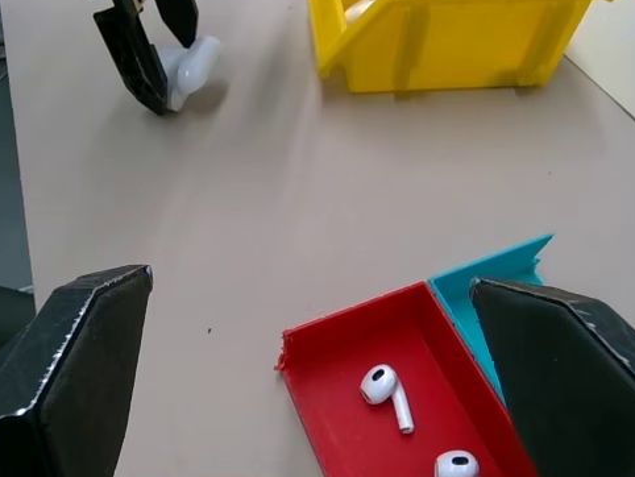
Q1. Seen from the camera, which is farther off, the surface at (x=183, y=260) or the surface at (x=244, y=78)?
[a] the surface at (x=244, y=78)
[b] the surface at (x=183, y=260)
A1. a

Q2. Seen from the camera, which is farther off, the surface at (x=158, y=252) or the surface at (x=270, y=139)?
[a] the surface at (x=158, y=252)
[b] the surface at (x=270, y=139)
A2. b

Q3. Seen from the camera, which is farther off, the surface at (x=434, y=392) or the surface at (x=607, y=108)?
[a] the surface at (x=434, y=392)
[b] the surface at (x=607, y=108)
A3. b

